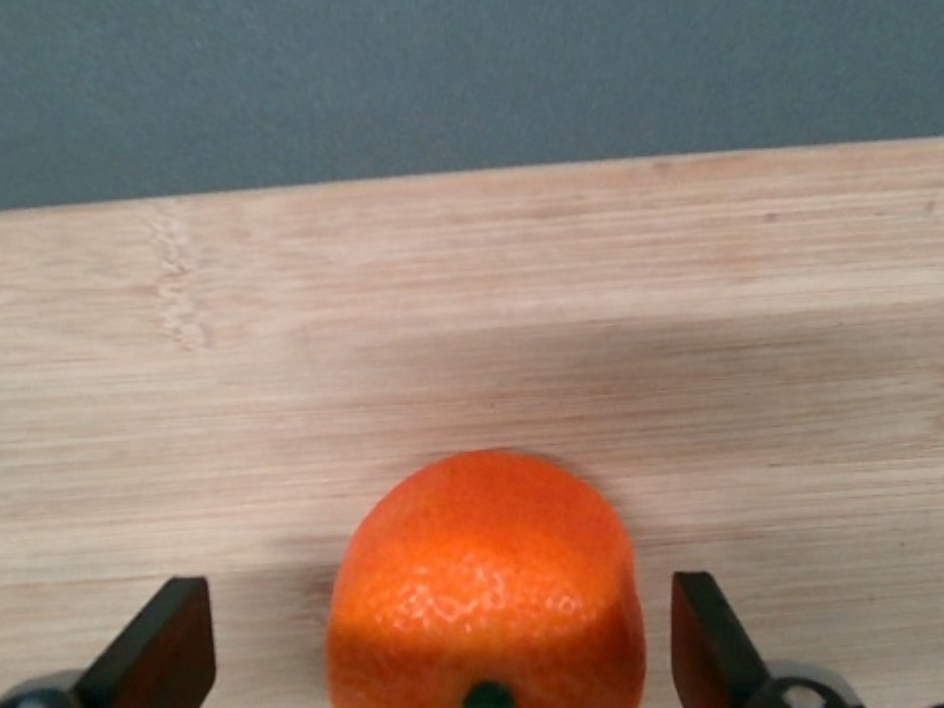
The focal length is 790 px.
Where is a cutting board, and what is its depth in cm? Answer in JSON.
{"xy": [839, 371], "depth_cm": 18.0}
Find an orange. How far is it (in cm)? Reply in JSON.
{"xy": [485, 645], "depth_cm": 13.6}
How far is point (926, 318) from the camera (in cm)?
17.8
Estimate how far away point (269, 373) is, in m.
0.18
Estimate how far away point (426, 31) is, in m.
0.18
